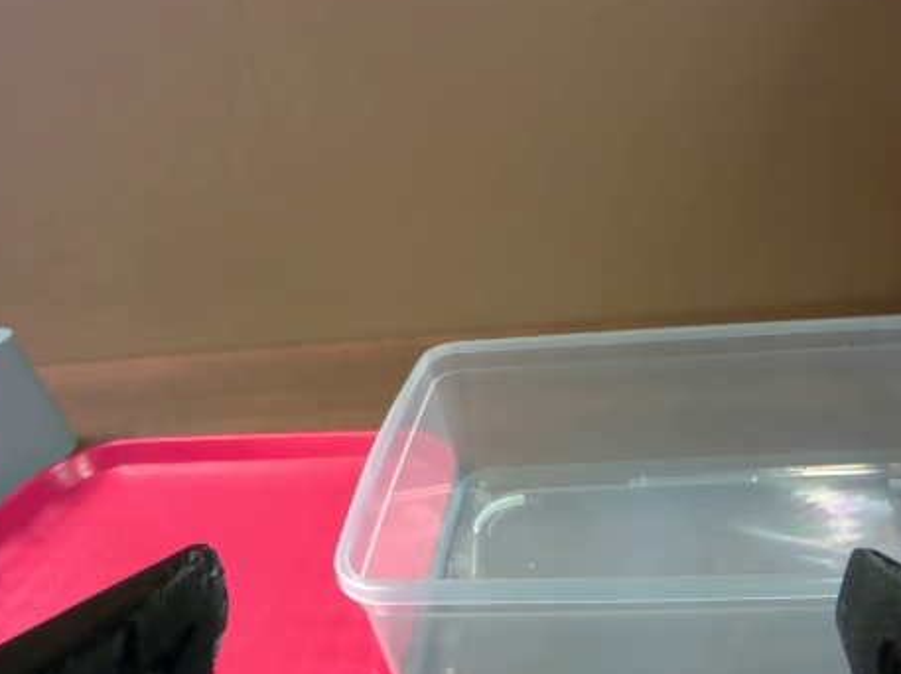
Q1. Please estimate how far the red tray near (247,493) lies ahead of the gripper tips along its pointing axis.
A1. Roughly 10.5 in.

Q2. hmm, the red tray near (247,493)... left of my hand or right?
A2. Left.

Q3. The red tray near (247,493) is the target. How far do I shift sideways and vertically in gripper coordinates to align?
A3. 7.5 in left, 7.6 in down.

